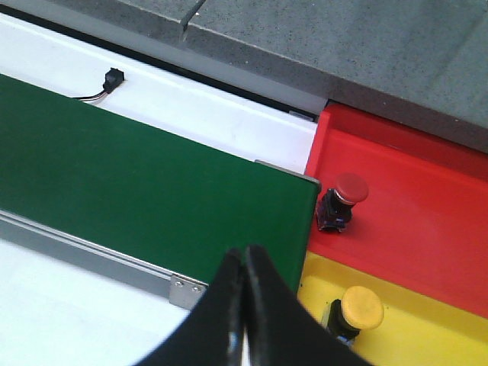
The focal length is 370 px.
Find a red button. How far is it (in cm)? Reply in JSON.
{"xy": [351, 187], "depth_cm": 41.2}
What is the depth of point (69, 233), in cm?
33.3
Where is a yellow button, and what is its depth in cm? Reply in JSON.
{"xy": [363, 313], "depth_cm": 33.1}
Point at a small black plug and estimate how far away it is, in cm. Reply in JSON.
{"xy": [114, 78], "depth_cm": 53.7}
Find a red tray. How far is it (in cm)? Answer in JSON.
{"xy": [417, 234], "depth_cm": 48.8}
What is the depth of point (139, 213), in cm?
35.7
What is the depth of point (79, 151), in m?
0.386
